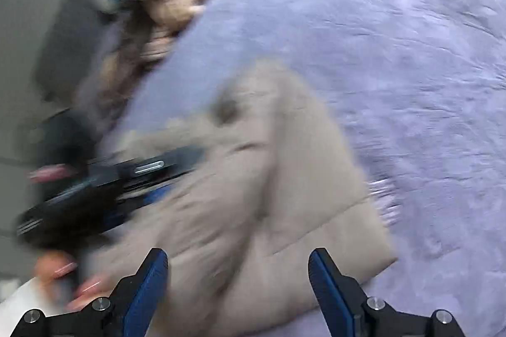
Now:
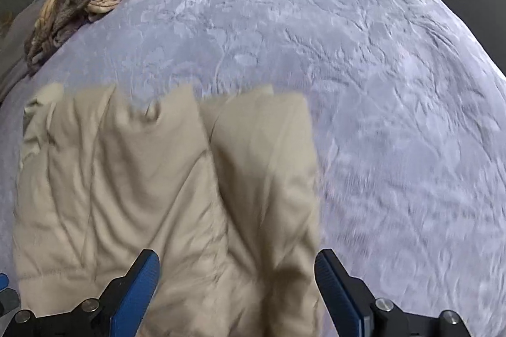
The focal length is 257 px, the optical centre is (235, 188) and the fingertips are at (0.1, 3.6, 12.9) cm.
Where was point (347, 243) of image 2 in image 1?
[406, 144]
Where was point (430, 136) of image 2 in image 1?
[441, 42]
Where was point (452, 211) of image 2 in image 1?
[483, 91]
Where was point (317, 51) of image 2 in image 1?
[335, 21]
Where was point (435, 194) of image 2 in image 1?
[463, 82]
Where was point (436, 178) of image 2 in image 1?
[458, 70]
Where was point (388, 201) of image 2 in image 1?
[427, 103]
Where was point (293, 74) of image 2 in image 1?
[325, 44]
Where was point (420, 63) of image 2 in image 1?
out of view
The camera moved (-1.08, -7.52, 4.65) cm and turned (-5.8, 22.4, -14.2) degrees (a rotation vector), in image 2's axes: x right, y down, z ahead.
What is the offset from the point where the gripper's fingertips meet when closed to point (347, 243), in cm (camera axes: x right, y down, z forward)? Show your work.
Match in image 1: (406, 144)
Lens distortion: large, but it mostly cancels out here
Without the rotation = (406, 144) rotated by (5.8, -22.4, 14.2) degrees = (295, 152)
Disparity in y = 152 − 243 = -91 px
Pixels from centre = 152 − 188 = -36 px
Depth = (focal length × move down − pixels from centre × move ahead) ÷ disparity = (257 × (-7.52) − (-36) × 4.65) ÷ (-91) = (-1932.64 − (-167.4)) ÷ (-91) = -1765.24 ÷ (-91) = 19.4 cm
Right of the camera ≈ 9.1 cm
Down from the camera ≈ 4.5 cm
Offset = (right, down, depth) − fingertips = (9.1, 4.5, 19.4) − (0.1, 3.6, 12.9) = (9.0, 0.9, 6.5) cm
Between the fingers? no
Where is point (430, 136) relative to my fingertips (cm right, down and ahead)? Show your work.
Match in image 1: (441, 42)
Lens distortion: too large to triangulate
Depth by eye ≈ 18.1 cm
Right of the camera ≈ 17.9 cm
Down from the camera ≈ -4.7 cm
Offset = (right, down, depth) − fingertips = (17.9, -4.7, 18.1) − (0.1, 3.6, 12.9) = (17.8, -8.3, 5.2) cm
Between the fingers? no
